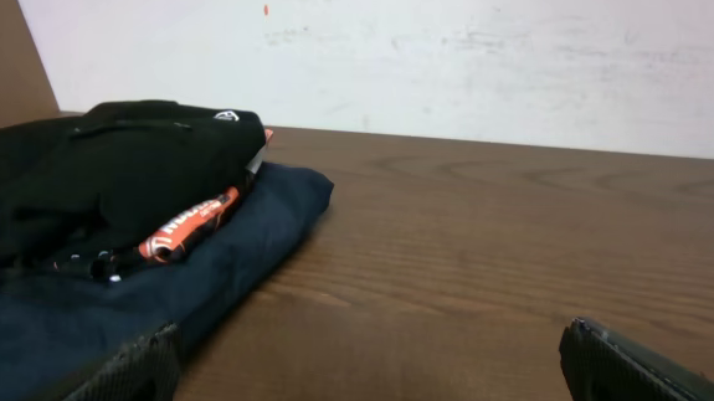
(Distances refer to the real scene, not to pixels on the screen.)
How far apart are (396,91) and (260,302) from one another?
1.242 feet

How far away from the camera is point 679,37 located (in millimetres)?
494

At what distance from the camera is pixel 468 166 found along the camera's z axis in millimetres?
533

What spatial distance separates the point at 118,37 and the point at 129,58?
31mm

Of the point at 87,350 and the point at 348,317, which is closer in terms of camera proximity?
the point at 87,350

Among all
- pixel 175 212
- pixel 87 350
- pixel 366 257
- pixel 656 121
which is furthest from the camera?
pixel 656 121

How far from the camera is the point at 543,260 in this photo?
374 millimetres

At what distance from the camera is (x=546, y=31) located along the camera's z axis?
1.684 feet

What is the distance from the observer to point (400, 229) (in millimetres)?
412

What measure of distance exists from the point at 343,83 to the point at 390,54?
81mm

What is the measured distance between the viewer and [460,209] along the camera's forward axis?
0.446 m

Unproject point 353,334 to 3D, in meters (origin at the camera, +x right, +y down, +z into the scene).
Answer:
(-0.002, 0.099, 0.299)

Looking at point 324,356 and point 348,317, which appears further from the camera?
point 348,317

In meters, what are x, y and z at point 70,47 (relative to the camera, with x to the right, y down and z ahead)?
(-0.435, -0.232, 0.624)

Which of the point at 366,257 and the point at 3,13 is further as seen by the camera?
the point at 3,13

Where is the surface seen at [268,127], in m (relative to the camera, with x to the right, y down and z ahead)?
(-0.138, -0.115, 0.639)

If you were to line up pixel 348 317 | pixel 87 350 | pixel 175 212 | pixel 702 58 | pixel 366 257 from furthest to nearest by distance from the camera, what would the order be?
pixel 702 58 > pixel 366 257 > pixel 348 317 > pixel 175 212 > pixel 87 350

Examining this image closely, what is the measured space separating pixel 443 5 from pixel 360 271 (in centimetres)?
37.0

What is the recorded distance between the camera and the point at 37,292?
245 mm

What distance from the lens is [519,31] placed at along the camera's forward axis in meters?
0.518

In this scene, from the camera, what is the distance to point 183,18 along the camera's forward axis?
57.6cm

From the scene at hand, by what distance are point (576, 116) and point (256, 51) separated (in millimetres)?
471

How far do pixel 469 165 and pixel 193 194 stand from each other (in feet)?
1.215
